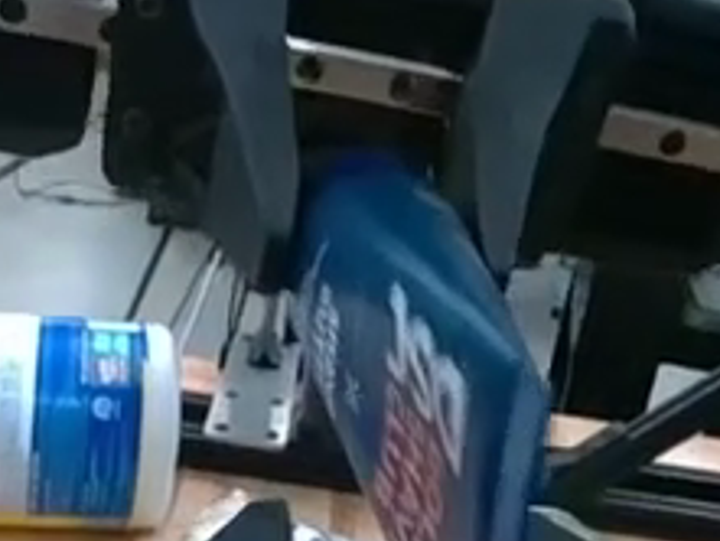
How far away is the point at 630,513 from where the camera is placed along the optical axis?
2.066 ft

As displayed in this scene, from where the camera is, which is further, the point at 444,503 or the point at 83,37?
the point at 83,37

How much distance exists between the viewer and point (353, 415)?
133mm

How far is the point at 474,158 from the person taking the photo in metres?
0.176

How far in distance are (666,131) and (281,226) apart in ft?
0.353

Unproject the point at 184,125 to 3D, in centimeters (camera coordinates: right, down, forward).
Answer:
(-3.4, -2.8, 20.5)

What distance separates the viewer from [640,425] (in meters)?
0.631

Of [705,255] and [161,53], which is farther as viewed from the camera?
[705,255]

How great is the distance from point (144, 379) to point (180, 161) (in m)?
0.319

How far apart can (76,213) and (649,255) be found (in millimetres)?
4069

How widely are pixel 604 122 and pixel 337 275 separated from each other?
93mm

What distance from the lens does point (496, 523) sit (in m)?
0.094

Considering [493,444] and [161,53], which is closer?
[493,444]

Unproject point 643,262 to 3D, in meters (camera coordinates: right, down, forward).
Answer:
(0.064, -0.001, 0.243)

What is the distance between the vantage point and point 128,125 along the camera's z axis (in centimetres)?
20.6

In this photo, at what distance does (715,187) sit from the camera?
237 millimetres

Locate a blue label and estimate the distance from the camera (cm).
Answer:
(92, 422), 49.0 cm

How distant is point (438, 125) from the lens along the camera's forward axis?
22.5 cm
